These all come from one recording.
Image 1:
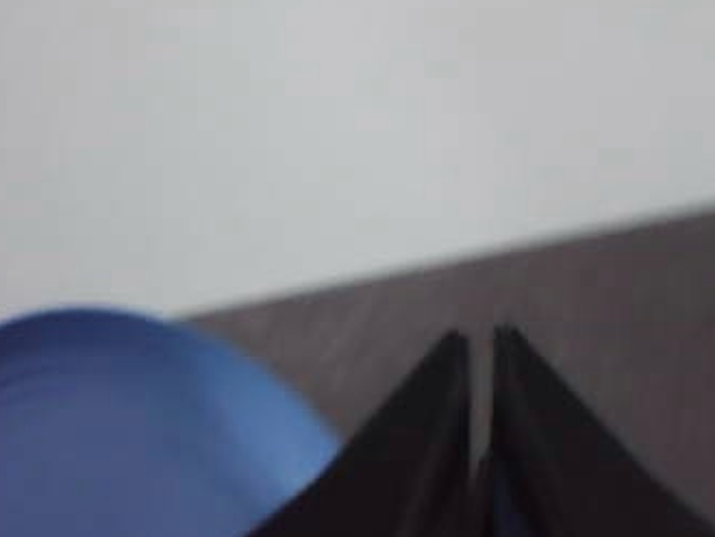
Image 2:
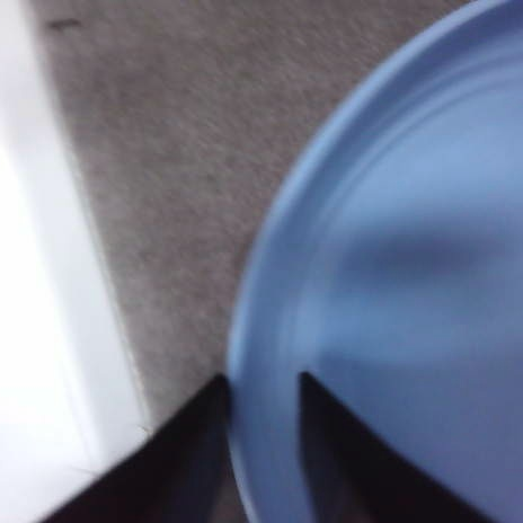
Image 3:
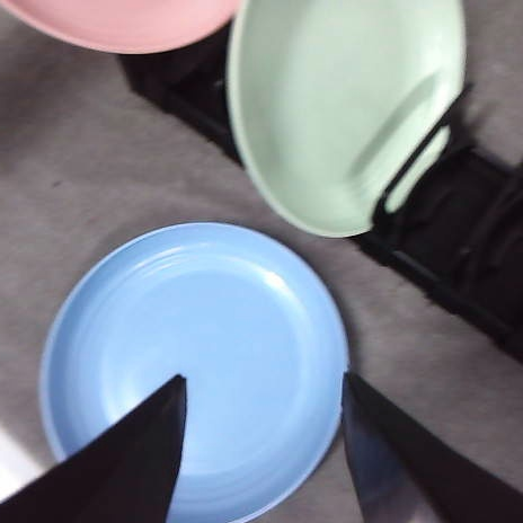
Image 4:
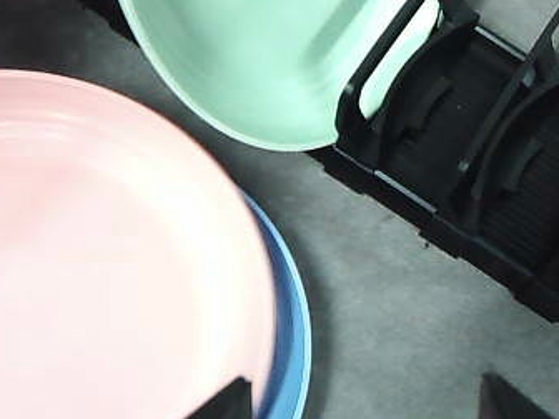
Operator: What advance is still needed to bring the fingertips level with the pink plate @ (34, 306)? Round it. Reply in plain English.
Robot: The approach depth from the fingertips to the pink plate @ (34, 306) is about 18 centimeters.
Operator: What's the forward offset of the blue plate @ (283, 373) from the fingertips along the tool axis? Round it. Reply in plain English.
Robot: Looking down the gripper's axis, the fingertips are behind the blue plate @ (283, 373) by 18 centimeters.
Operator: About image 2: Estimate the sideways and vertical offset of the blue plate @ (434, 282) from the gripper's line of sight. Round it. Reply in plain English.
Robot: In the plane at right angles to the fingers, the tool must move to align with the blue plate @ (434, 282) by 4 centimeters right and 2 centimeters up.
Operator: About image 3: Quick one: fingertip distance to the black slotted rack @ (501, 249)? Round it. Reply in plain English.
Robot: The gap between the jaw tips and the black slotted rack @ (501, 249) is about 30 centimeters.
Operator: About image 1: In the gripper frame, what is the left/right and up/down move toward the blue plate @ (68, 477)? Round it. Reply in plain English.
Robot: For the TCP to aim directly at the blue plate @ (68, 477), the required in-plane correction is 14 centimeters left and 16 centimeters down.
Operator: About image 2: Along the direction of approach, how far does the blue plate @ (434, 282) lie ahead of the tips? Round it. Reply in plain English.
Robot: The remaining forward travel before the fingers are even with the blue plate @ (434, 282) is 2 centimeters.
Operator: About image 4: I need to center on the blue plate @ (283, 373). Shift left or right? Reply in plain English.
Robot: The side of the gripper that the blue plate @ (283, 373) is on is the left.
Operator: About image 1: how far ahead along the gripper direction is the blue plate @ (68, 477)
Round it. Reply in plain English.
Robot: Along the tool axis, the blue plate @ (68, 477) sits beyond the tool tip by 17 centimeters.
